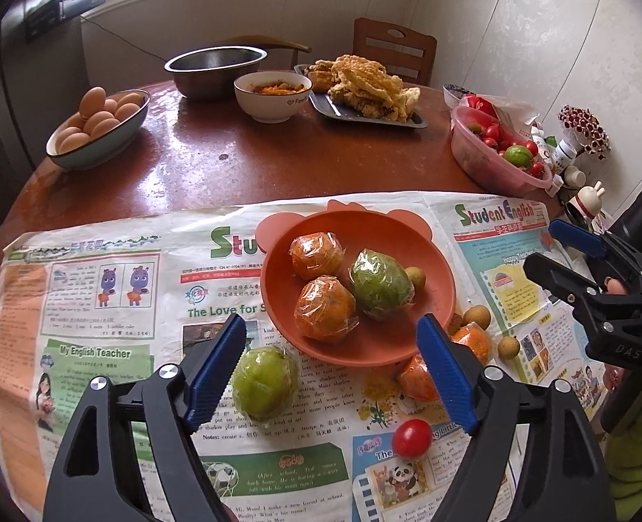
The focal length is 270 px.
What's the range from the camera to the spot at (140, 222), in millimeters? It's about 216 millimeters away.
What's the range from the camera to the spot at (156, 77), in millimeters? It's about 769 millimeters away.
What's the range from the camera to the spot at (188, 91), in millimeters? It's about 341 millimeters away.
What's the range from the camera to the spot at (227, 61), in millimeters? It's about 405 millimeters away.
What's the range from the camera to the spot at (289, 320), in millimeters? It's about 181 millimeters away.
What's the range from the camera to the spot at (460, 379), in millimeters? It's about 75 millimeters away.
